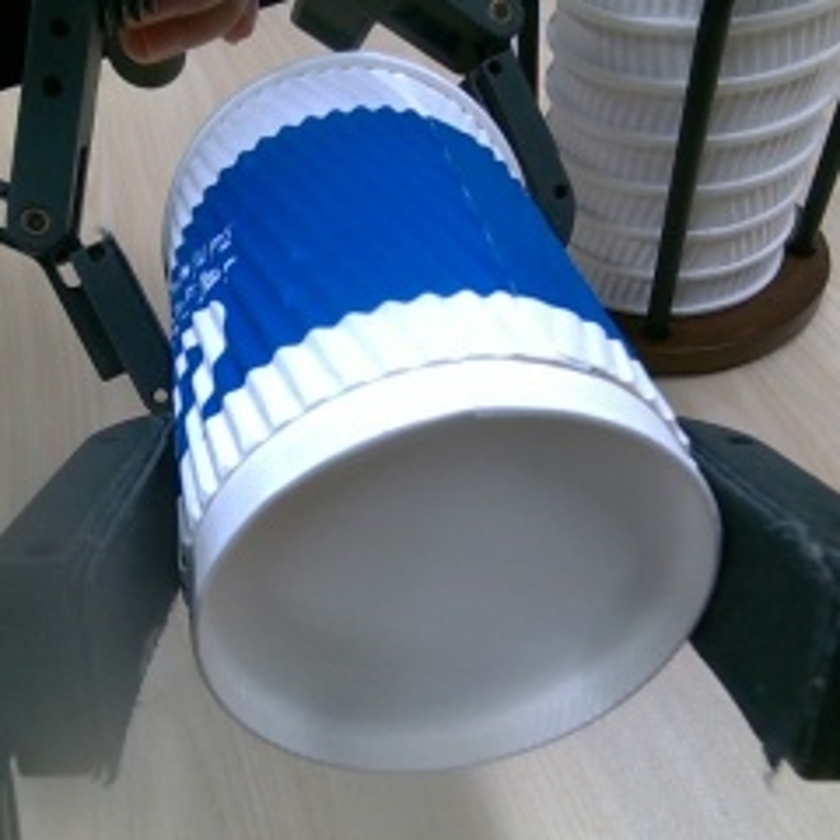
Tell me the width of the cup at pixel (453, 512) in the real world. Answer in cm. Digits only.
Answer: 4.6
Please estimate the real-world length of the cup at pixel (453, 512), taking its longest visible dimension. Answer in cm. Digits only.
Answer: 10.1
